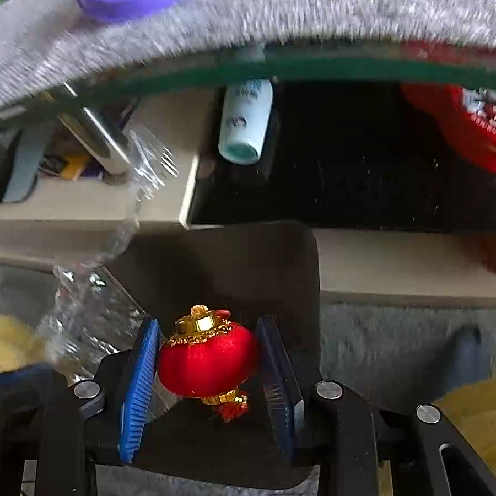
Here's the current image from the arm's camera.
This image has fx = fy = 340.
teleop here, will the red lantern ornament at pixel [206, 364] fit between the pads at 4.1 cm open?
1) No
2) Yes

2

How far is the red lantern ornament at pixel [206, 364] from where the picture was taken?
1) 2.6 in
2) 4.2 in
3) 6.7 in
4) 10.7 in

2

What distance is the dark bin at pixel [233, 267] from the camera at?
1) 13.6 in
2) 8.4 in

1

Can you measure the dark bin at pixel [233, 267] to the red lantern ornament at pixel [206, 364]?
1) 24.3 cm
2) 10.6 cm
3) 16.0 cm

1

